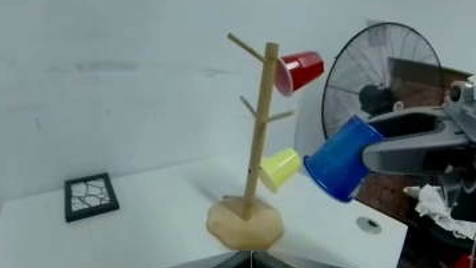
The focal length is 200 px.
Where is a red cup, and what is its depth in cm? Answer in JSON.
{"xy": [296, 70], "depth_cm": 30.1}
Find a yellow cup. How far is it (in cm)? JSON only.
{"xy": [278, 167], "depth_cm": 37.7}
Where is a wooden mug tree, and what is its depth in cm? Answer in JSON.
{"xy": [246, 222], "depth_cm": 40.0}
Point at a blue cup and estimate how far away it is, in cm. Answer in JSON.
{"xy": [338, 167], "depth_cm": 19.0}
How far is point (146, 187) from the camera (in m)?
0.476
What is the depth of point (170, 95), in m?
0.526
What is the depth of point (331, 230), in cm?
41.6
